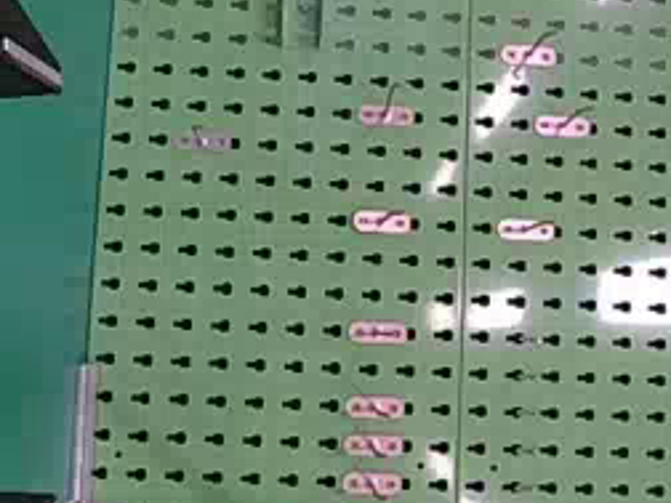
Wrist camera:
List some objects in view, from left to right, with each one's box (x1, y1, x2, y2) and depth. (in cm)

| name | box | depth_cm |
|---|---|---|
| pink pegboard hook | [176, 125, 234, 152] | 78.1 |
| pink pegboard hook | [346, 397, 405, 420] | 76.3 |
| pink pegboard hook | [349, 322, 410, 346] | 77.1 |
| pink pegboard hook | [351, 210, 413, 234] | 78.0 |
| pink pegboard hook | [359, 106, 415, 128] | 79.2 |
| pink pegboard hook | [498, 218, 557, 242] | 78.8 |

